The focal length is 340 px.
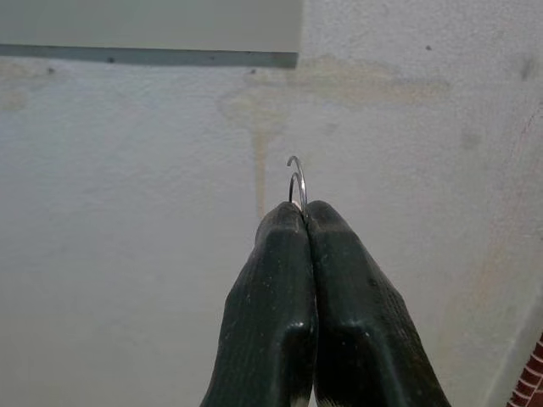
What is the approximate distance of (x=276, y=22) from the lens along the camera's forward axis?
0.825 ft

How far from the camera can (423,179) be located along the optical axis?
307 mm

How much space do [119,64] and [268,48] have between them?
0.121 m

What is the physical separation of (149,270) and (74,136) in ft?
0.511

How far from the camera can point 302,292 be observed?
0.062 metres

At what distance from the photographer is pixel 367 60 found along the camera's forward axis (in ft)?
0.865

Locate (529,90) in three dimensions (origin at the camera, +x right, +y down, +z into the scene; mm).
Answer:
(204, -86, 269)

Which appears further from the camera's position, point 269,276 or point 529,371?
point 529,371

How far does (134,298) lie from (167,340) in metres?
0.072

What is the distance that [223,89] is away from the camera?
10.94 inches

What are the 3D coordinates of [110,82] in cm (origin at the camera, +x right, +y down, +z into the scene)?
(-13.2, -9.5, 27.8)

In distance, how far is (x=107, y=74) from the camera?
0.275 m

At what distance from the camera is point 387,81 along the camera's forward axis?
27.0cm

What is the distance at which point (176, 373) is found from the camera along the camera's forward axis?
1.449 feet

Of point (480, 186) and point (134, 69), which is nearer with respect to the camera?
point (134, 69)

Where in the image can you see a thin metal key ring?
(297,179)

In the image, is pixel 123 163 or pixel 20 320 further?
pixel 20 320

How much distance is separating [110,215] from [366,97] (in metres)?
0.265
